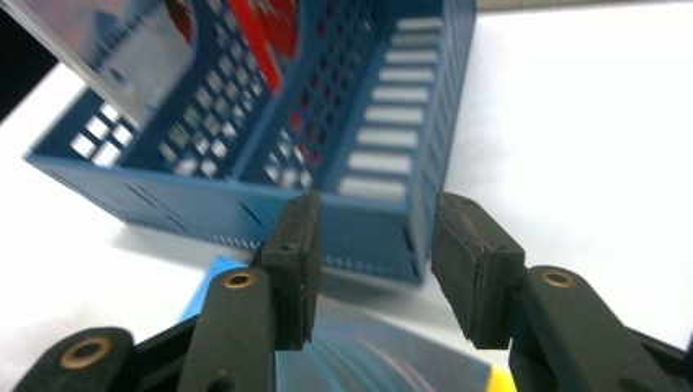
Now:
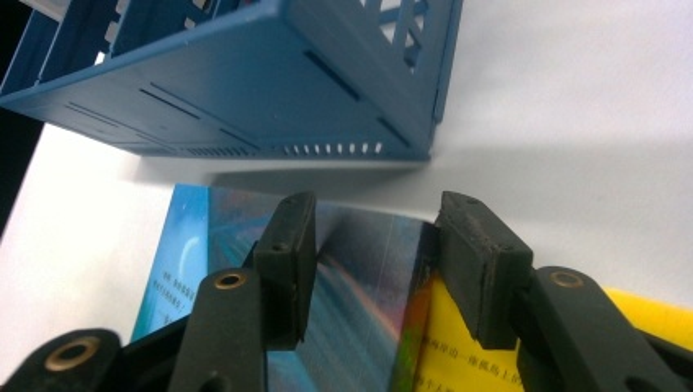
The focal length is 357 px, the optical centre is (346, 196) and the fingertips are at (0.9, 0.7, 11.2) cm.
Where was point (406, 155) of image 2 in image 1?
[403, 278]
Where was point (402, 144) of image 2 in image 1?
[412, 270]
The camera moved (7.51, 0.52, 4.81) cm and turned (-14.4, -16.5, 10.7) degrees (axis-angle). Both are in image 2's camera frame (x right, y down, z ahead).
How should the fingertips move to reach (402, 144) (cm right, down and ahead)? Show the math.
Same point in image 1: (412, 270)
Lens distortion: small
Without the rotation = (412, 270) rotated by (14.4, 16.5, -10.7) degrees = (531, 157)
Shift in x = 531 - 402 = 129 px
Pixels from centre = 531 - 346 = 185 px
Depth = (focal length * move right - pixels from centre * move ahead) / shift = (357 * 7.51 - 185 * 4.81) / 129 = (2681.07 - 889.85) / 129 = 1791.22 / 129 = 13.9 cm
Right of the camera = (x - centre x) * depth / focal length = (402 - 346) * 13.9 / 357 = 2.2 cm
Down from the camera = (y - centre y) * depth / focal length = (144 - 196) * 13.9 / 357 = -2.0 cm
From the fingertips = (right, down, depth) - fingertips = (2.2, -2.0, 13.9) - (0.9, 0.7, 11.2) = (1.3, -2.7, 2.7) cm
Between the fingers? no
